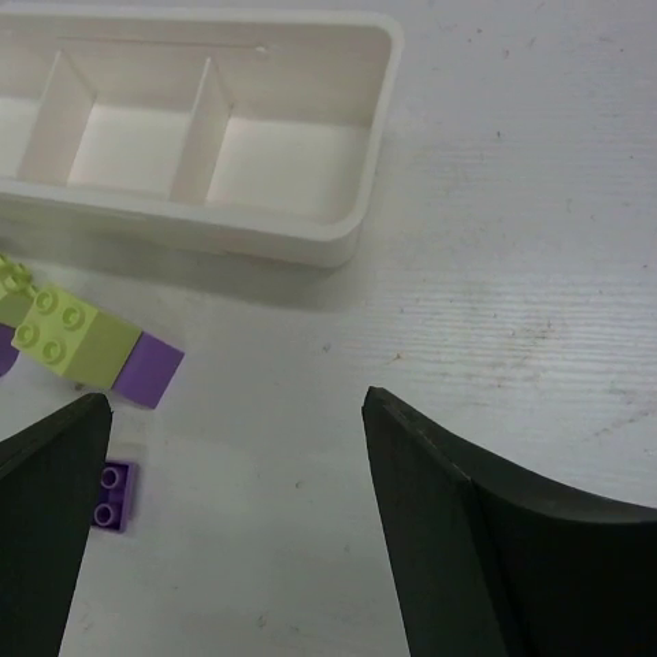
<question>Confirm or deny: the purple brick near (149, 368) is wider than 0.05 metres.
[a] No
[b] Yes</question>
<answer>a</answer>
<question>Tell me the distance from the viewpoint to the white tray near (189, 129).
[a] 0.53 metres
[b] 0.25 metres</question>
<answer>b</answer>
